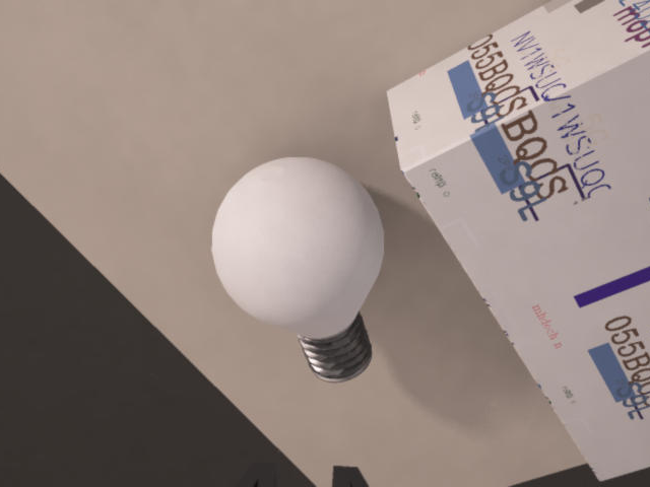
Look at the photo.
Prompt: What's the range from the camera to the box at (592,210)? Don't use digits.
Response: eight inches

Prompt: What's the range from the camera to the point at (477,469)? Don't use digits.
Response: fifteen inches

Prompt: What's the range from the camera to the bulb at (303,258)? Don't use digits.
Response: eight inches

